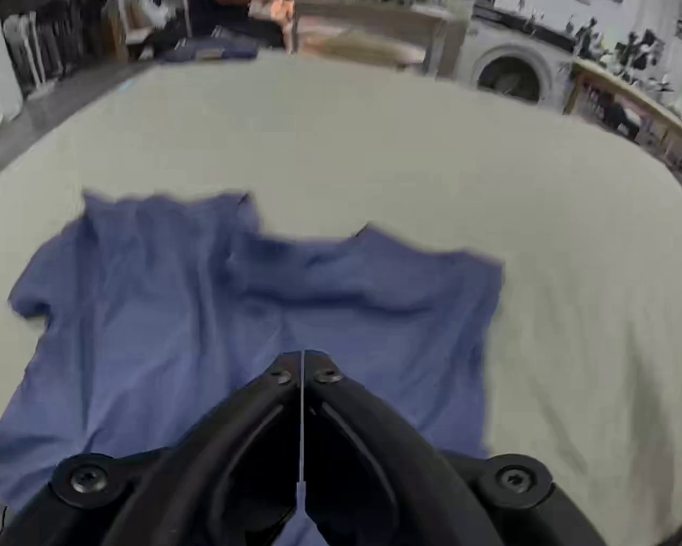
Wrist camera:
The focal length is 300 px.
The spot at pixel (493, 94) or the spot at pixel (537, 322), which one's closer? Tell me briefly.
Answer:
Looks like the spot at pixel (537, 322).
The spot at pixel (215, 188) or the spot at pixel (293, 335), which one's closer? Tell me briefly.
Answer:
Looks like the spot at pixel (293, 335).
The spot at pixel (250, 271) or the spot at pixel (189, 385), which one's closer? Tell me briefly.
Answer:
Looks like the spot at pixel (189, 385).
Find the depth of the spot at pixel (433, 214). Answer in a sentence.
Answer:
I'd estimate 376 mm.
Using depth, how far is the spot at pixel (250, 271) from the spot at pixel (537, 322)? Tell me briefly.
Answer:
Estimated: 310 mm.
